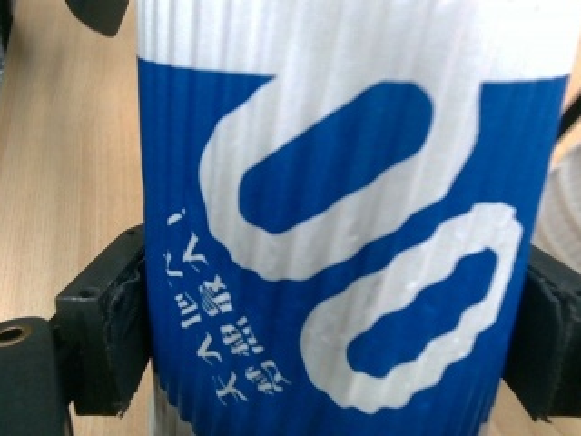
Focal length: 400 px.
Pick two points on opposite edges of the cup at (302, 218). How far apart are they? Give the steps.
Real size ≈ 5.5 cm
Edges: (144, 218), (534, 218)
Apparent size = 534 − 144 = 390 px
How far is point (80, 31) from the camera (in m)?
0.301
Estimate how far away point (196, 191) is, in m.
0.051
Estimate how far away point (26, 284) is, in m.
0.187
